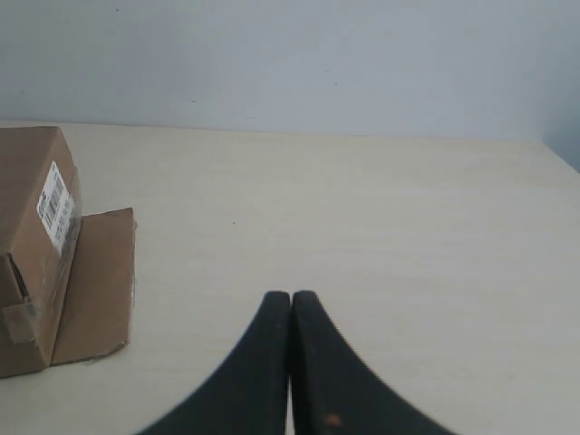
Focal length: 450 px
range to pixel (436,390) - 32.0 centimetres
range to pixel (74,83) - 64.7 centimetres
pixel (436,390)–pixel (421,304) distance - 8.5 centimetres
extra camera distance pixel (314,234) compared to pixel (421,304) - 7.9 centimetres
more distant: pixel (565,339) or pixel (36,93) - Pixel (36,93)
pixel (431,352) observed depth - 34.8 centimetres
